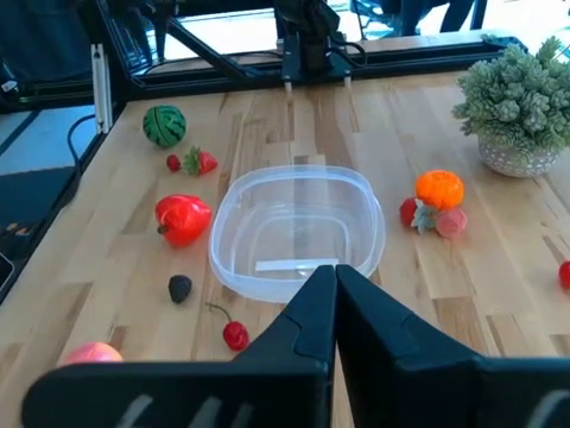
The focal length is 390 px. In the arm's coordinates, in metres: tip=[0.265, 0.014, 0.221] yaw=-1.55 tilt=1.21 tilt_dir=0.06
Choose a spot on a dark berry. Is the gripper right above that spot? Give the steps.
Dark berry: at (178, 287)
Spot straight below the gripper: below the picture
Offset right in the picture ≈ -0.155 m
Offset up in the picture ≈ 0.172 m
Picture right, in the arm's axes = (cos(yaw), sin(yaw)) = (cos(-1.55), sin(-1.55)) = (0.021, -1.000)
Picture up, in the arm's axes = (-sin(yaw), cos(yaw)) = (1.000, 0.021)
Move = offset right × picture right + offset up × picture up = -0.155 × (0.021, -1.000) + 0.172 × (1.000, 0.021) = (0.169, 0.159) m
New position = tip + move = (0.265, 0.014) + (0.169, 0.159) = (0.434, 0.173) m
Length of the move = √(0.169² + 0.159²) = 0.232 m
Lined up (within 0.02 m)? 0.232 ≥ 0.02, so no
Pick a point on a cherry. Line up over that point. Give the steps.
Cherry: at (235, 335)
Spot straight below the gripper: below the picture
Offset right in the picture ≈ -0.091 m
Offset up in the picture ≈ 0.117 m
Picture right, in the arm's axes = (cos(yaw), sin(yaw)) = (cos(-1.55), sin(-1.55)) = (0.021, -1.000)
Picture up, in the arm's axes = (-sin(yaw), cos(yaw)) = (1.000, 0.021)
Move = offset right × picture right + offset up × picture up = -0.091 × (0.021, -1.000) + 0.117 × (1.000, 0.021) = (0.115, 0.093) m
New position = tip + move = (0.265, 0.014) + (0.115, 0.093) = (0.380, 0.107) m
Length of the move = √(0.115² + 0.093²) = 0.148 m
Lined up before moving (within 0.02 m)? 0.148 ≥ 0.02, so no
